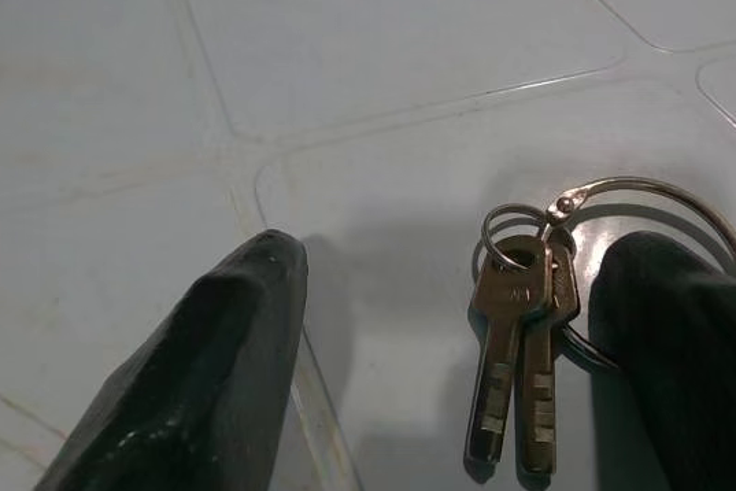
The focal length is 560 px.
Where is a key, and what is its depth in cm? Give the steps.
Position in the image: (511, 296)
Edge pixels: (466, 454), (531, 236)
Apparent size = √((531 - 466)² + (454 - 236)²) = 227 px
True size ≈ 4.2 cm
Depth = focal length × true size / apparent size = 560 × 4.2 / 227 = 10.4 cm
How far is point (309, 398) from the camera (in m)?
0.097
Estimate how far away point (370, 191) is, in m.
0.122
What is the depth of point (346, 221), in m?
0.118
